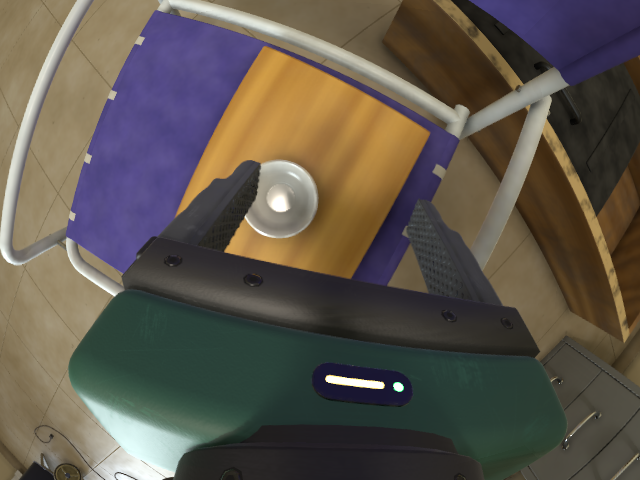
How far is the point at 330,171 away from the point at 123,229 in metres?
0.284

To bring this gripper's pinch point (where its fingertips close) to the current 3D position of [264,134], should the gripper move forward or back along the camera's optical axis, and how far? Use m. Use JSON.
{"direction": "forward", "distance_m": 0.134}

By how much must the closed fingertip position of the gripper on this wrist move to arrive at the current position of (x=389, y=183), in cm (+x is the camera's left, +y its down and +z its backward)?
(-6.7, -3.7, -14.6)

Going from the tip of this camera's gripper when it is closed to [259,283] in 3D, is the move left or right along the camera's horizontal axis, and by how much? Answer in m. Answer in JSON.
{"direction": "left", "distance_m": 0.024}

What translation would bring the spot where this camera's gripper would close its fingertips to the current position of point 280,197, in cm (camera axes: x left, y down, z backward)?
(5.3, -2.0, -14.0)

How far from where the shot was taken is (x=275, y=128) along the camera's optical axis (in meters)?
0.316

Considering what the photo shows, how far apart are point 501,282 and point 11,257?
95.7cm

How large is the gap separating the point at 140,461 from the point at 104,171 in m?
1.059

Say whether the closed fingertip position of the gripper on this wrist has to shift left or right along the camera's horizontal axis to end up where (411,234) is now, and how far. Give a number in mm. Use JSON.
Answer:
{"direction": "right", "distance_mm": 46}

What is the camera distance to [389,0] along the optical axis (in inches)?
20.69

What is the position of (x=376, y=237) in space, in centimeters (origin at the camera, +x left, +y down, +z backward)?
(-6.8, -0.3, -35.9)

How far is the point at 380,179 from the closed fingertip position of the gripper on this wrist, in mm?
161

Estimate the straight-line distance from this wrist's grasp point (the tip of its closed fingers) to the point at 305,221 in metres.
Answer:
0.129

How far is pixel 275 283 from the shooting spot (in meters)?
0.070

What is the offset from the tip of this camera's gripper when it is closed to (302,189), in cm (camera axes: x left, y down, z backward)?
(2.9, -2.7, -13.6)

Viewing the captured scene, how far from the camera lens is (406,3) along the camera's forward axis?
1.232 feet

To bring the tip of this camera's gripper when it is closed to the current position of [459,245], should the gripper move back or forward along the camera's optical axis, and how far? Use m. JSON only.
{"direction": "back", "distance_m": 0.049}

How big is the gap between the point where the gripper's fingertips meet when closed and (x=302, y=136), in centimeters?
16.3

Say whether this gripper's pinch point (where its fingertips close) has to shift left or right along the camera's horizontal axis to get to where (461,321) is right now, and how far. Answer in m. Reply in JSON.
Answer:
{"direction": "right", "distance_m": 0.027}

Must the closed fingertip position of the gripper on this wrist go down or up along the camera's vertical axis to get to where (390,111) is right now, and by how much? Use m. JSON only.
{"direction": "up", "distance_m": 0.118}
